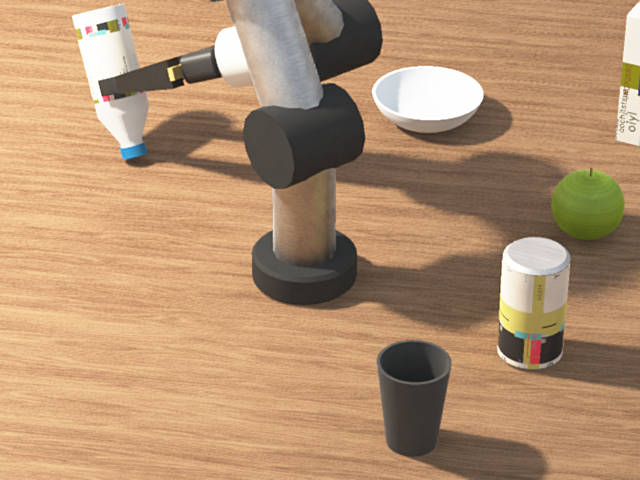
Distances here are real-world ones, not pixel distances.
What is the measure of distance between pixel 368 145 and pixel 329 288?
1.095 ft

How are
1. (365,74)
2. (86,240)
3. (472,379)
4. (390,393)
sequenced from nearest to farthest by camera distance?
(390,393), (472,379), (86,240), (365,74)

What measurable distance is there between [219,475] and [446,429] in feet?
0.745

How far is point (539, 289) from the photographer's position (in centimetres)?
197.1

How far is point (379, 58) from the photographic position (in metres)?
2.590

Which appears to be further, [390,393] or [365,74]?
[365,74]

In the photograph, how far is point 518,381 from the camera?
201.4cm

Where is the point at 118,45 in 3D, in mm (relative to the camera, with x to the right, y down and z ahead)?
(-232, -224, 2322)

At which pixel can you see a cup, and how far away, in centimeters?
(413, 394), 186.3 centimeters

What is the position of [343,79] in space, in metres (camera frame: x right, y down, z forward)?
(0.030, -0.202, 2.543)

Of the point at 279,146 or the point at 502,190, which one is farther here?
the point at 502,190

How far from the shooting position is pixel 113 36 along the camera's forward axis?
7.608 ft

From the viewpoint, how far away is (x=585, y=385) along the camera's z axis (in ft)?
6.590

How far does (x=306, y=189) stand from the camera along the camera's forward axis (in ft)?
6.797

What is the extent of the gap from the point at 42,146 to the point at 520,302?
69.4cm

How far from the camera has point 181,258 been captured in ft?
7.216

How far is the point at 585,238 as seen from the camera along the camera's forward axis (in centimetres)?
221.3

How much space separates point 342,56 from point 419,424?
48.4 cm

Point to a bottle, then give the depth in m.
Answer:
[112,61], 2.321 m
